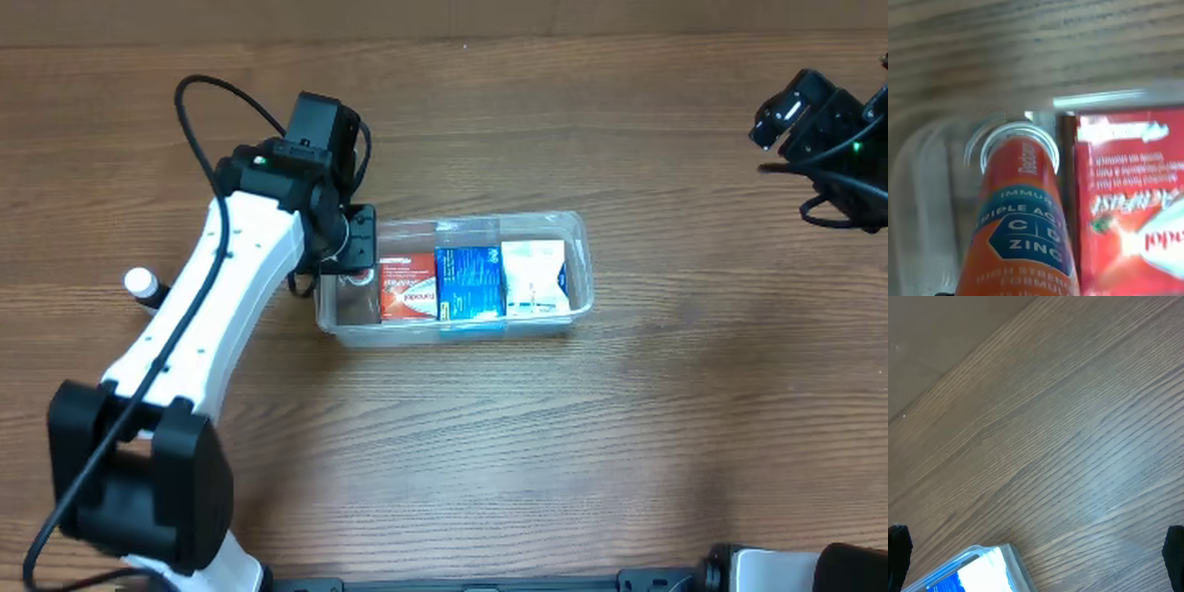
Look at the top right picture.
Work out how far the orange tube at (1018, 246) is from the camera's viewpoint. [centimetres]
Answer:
Roughly 9 centimetres
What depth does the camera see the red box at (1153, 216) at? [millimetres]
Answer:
Roughly 183 millimetres
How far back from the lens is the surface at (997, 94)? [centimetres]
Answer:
Roughly 20 centimetres
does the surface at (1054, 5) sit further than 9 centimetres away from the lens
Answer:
Yes
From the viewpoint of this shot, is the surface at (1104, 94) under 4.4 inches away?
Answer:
No
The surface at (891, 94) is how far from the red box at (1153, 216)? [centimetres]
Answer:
Roughly 14 centimetres
